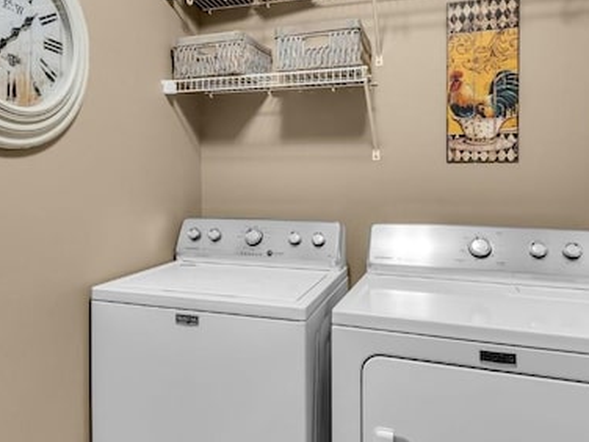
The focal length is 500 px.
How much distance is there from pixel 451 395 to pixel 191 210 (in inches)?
54.6

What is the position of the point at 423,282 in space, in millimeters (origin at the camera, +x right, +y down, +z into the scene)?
(430, 205, 1753)

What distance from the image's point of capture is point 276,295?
4.94 ft

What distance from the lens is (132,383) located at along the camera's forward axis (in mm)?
1530

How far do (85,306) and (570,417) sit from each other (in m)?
1.33

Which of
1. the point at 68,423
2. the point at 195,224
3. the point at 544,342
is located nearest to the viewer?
the point at 544,342

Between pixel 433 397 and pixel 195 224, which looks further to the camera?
pixel 195 224

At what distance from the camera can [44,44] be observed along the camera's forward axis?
1329mm

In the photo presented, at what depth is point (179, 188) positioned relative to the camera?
2.14 m

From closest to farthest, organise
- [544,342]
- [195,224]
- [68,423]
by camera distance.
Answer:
[544,342] → [68,423] → [195,224]

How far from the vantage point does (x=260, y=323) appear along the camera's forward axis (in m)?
1.41

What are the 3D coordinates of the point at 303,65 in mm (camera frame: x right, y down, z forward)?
(30, -611, 1921)

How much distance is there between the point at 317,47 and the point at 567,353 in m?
1.30

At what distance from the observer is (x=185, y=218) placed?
2184 mm

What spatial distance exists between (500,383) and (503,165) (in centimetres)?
103

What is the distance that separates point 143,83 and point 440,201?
1.27m

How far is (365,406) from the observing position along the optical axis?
4.36ft

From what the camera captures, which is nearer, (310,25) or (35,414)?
(35,414)

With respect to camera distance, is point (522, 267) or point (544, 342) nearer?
point (544, 342)

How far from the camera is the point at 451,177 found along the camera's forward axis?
2.06m

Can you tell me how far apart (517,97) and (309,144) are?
2.72 ft

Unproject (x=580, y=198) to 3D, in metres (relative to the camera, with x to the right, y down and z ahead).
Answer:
(1.05, -0.09, 1.96)

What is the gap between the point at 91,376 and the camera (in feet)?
5.18
